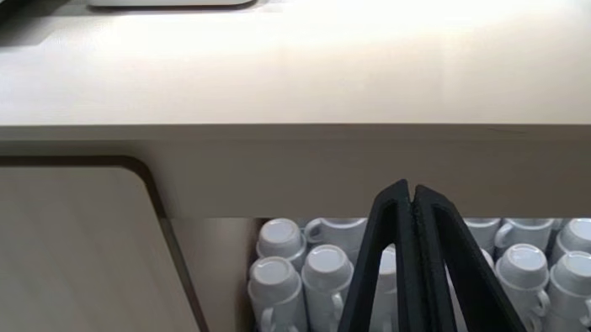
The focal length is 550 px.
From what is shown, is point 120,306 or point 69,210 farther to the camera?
point 120,306

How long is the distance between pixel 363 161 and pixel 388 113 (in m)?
0.044

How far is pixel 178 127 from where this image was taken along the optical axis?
1.459 ft

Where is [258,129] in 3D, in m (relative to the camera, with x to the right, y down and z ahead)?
(-0.028, -0.028, 0.438)

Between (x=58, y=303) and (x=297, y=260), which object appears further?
(x=297, y=260)

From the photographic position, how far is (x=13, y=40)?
0.600 meters

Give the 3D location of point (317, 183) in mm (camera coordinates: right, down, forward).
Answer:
(20, 15, 469)

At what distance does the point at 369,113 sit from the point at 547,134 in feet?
0.456

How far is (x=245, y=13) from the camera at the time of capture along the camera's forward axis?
61.6 centimetres

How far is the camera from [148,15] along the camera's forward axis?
2.065 ft

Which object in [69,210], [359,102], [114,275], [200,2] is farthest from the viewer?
[200,2]

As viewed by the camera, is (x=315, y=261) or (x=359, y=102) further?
(x=315, y=261)

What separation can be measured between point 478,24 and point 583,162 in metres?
0.198

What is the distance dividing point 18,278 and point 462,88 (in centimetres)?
46.3

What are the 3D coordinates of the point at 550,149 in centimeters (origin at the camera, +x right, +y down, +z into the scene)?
(20.0, -1.4, 41.6)

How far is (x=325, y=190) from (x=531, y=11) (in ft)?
1.005

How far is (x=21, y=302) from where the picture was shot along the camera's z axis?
23.62 inches

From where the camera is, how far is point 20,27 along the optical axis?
0.627 meters

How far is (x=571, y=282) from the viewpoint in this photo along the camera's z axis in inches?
27.28

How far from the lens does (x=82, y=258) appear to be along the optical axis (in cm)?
54.2

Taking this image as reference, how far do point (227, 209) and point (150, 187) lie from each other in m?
0.068

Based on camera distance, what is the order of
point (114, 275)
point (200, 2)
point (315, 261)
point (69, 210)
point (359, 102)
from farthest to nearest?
point (315, 261)
point (200, 2)
point (114, 275)
point (69, 210)
point (359, 102)

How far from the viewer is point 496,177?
0.441m
